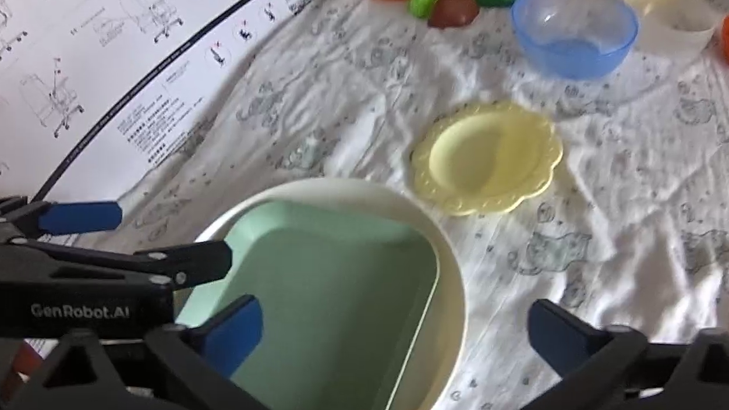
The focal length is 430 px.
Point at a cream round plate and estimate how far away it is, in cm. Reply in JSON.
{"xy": [488, 156], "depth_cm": 28.5}
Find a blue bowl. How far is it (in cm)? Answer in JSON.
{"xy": [573, 30], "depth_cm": 35.4}
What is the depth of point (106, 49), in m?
0.38
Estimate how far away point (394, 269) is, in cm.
23.6
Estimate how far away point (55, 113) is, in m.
0.34
